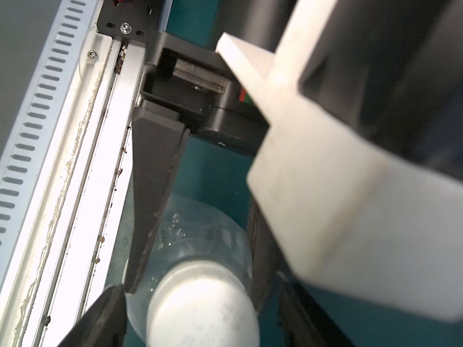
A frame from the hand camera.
Right now, the cap located at (201, 330) is 0.4 in from the gripper tips.
